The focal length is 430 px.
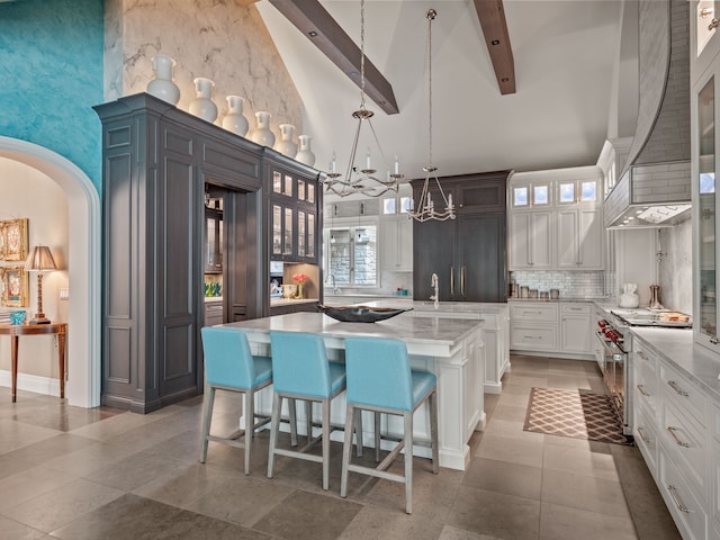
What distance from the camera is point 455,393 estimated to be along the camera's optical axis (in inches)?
113

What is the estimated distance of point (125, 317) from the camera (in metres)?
4.13

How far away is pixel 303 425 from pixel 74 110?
11.8 feet

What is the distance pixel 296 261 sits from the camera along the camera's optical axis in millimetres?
6406

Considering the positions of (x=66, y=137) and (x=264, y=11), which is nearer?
(x=66, y=137)

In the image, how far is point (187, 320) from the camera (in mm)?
4480

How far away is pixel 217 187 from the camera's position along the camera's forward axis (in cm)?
561

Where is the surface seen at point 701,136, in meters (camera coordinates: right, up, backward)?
(1.89, 0.74, -2.38)

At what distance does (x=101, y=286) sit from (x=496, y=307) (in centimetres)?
421

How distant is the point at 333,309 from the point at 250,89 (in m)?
4.10

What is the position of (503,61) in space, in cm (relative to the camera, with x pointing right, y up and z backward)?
(173, 252, -520)

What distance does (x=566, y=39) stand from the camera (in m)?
5.45

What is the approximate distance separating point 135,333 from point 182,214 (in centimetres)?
127

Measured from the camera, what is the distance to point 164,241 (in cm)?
423

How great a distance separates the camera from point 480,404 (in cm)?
369

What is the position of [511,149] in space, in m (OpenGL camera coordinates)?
(2.50, 2.00, -7.13)

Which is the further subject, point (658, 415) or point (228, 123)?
point (228, 123)

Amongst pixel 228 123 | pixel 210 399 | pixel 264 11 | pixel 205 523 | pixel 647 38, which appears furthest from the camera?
pixel 264 11

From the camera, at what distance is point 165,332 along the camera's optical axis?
13.9 ft

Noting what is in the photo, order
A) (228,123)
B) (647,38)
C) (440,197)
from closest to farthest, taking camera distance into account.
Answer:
(647,38) < (228,123) < (440,197)

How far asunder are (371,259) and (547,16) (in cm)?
491

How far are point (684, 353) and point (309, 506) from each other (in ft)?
7.14

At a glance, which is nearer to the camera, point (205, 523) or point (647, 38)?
point (205, 523)
